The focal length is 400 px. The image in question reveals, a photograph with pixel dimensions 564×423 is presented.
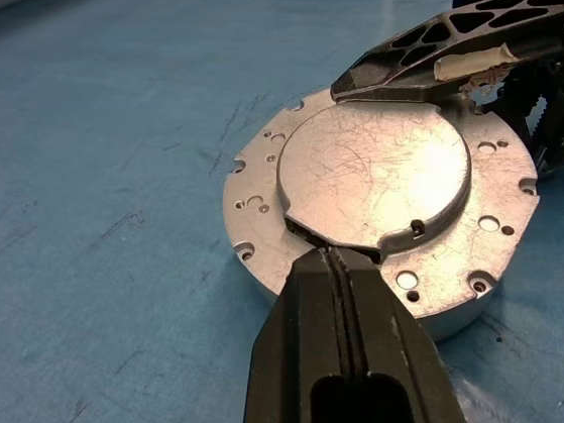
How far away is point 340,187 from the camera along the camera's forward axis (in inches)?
4.50

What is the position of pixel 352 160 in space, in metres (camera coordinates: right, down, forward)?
(0.021, -0.015, 0.119)

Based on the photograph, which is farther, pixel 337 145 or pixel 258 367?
pixel 337 145

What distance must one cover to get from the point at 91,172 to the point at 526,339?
0.204 m

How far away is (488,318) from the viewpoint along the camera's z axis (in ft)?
0.403

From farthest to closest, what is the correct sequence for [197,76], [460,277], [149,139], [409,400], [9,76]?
[9,76] > [197,76] > [149,139] > [460,277] > [409,400]

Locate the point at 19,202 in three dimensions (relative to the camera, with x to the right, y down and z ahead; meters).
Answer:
(-0.126, -0.004, 0.195)

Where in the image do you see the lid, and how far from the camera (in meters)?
[376, 177], 0.114 meters

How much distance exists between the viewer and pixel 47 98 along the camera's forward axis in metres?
0.280

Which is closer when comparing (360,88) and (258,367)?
(258,367)

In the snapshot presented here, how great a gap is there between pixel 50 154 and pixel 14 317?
11.0cm

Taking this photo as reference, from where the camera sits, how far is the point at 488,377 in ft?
0.360

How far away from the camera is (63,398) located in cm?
11.9

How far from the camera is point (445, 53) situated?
119 mm

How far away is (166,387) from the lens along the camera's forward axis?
0.118 metres

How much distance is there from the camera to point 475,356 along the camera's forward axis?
4.50 inches

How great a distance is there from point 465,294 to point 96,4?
1.619ft

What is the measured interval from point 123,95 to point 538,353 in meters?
0.269
